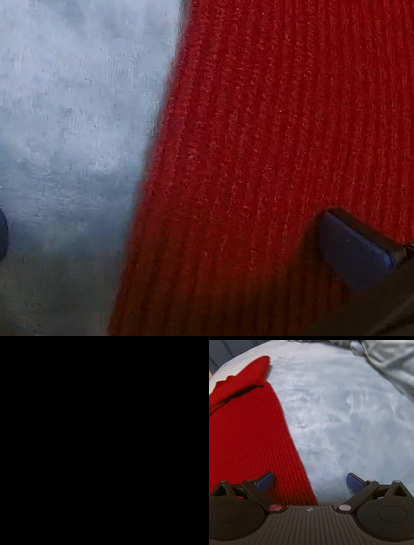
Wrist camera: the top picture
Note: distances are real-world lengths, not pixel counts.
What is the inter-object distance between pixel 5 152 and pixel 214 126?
0.07 meters

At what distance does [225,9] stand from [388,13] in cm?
7.0

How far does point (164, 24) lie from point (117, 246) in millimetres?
80

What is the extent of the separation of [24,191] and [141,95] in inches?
1.98

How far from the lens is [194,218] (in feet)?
0.47

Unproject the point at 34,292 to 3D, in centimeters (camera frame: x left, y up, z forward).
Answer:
(5.1, -3.9, 13.6)

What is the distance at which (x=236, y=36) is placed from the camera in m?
0.16

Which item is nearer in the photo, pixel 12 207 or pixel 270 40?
pixel 12 207

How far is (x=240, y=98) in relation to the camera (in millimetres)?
156

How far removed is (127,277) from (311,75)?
0.09 m

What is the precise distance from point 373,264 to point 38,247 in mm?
96

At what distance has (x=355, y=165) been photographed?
0.16 m

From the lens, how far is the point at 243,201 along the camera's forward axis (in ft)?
0.49

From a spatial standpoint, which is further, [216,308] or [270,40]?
[270,40]

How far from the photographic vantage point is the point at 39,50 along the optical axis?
0.16m

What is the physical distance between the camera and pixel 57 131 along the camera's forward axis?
0.493 ft

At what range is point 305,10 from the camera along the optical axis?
0.557ft

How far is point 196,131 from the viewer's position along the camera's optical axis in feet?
0.50

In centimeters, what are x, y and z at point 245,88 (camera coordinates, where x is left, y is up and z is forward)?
(-1.3, 2.7, 15.7)

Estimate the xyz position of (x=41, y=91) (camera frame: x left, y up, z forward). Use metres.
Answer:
(0.056, 0.025, 0.153)
